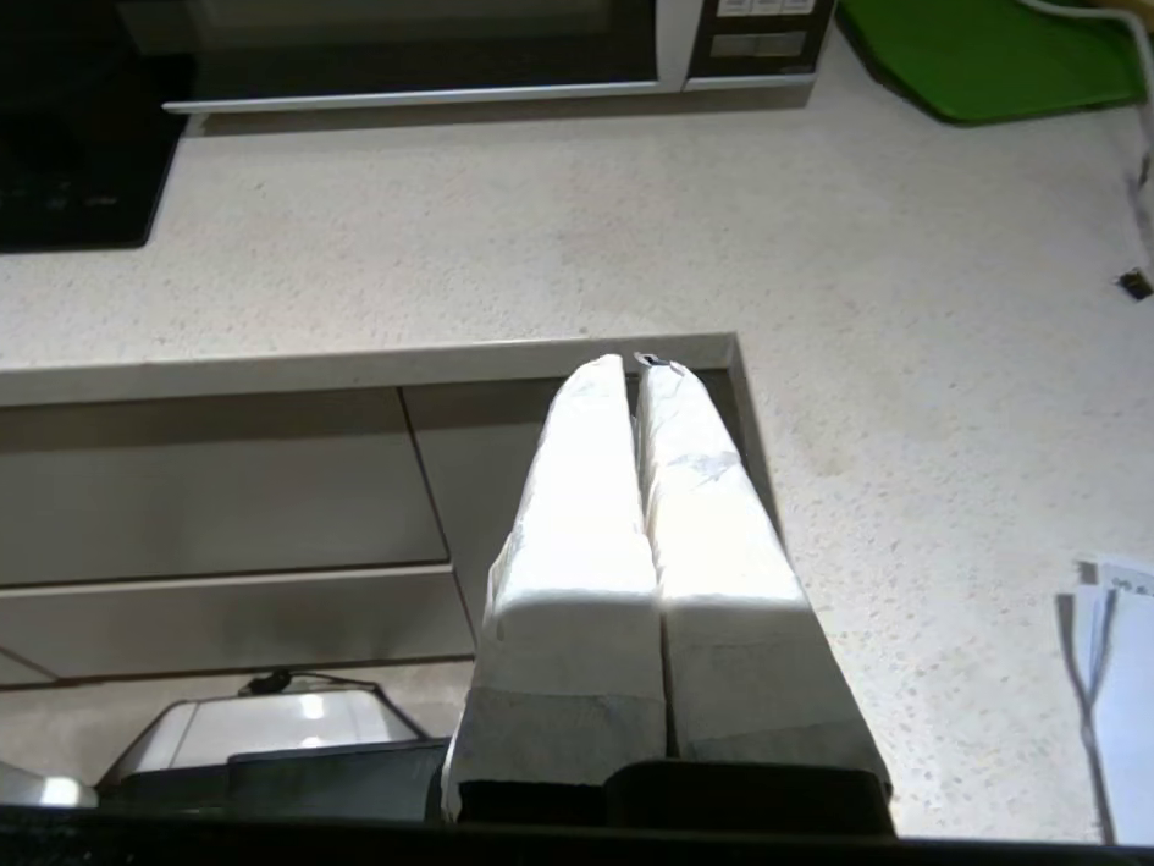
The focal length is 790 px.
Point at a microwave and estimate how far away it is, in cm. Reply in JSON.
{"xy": [254, 49], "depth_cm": 54.2}
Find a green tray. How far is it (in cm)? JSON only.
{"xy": [987, 61], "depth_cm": 62.8}
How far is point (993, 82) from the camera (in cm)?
61.3
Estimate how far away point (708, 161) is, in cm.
56.0
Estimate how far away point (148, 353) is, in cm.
49.9
